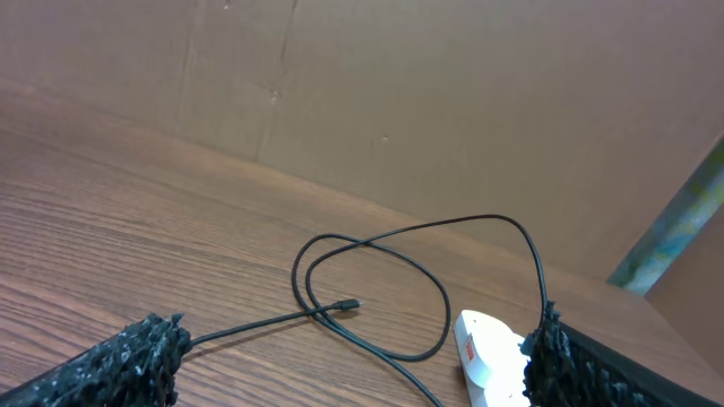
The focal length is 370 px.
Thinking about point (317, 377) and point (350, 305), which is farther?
point (350, 305)

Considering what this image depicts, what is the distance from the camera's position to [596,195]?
2.006 feet

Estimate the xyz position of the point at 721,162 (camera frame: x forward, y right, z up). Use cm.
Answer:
(57.7, 57.4, 6.3)

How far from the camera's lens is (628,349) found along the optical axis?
49.2cm

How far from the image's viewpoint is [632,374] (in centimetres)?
6.4

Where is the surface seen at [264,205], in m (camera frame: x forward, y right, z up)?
(0.517, -0.133, -0.005)

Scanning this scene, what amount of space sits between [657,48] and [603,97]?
0.298ft

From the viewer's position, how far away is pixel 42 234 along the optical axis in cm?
33.7

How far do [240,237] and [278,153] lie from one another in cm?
23.3

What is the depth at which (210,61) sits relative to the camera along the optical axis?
1.907 ft

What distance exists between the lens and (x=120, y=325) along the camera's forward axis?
0.931 ft

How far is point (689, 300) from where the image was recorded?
59.7 centimetres

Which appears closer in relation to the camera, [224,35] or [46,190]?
[46,190]

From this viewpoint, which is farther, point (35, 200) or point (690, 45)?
point (690, 45)

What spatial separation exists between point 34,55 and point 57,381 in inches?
30.38

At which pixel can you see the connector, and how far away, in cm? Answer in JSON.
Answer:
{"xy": [347, 304], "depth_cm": 37.1}

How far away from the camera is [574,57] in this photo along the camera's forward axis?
21.13 inches

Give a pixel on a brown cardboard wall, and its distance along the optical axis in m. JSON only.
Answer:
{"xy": [453, 103], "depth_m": 0.575}

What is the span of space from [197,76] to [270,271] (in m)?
0.38
